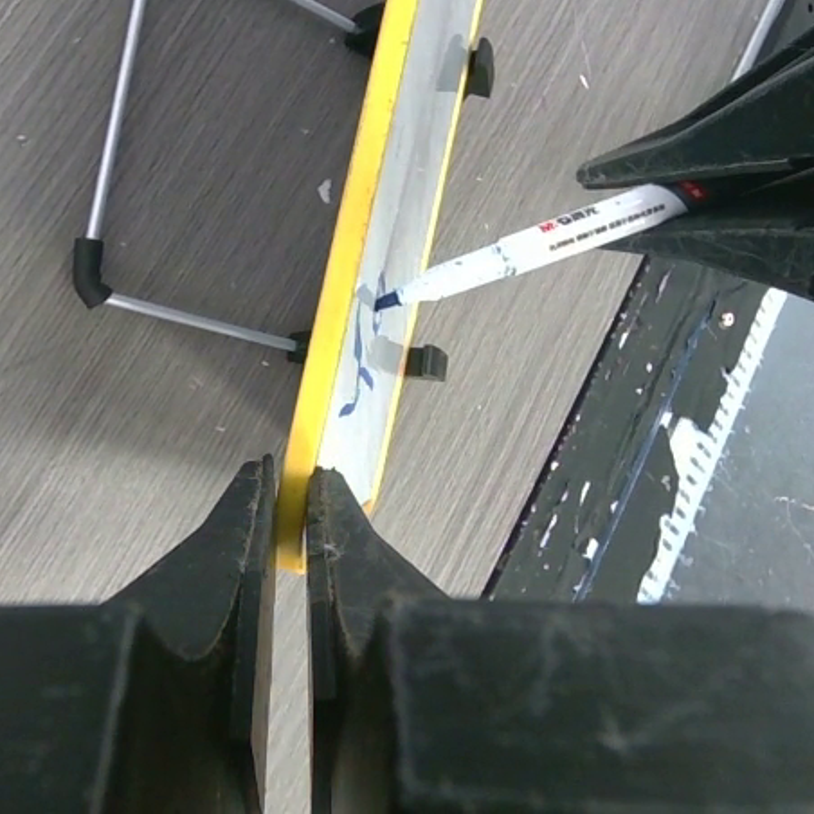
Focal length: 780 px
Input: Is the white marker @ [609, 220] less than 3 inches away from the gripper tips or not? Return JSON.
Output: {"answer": false}
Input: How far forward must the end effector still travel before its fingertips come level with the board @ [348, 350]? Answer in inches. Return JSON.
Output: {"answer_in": 0.8}
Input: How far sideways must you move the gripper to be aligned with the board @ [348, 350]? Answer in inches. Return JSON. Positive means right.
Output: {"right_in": 0.5}
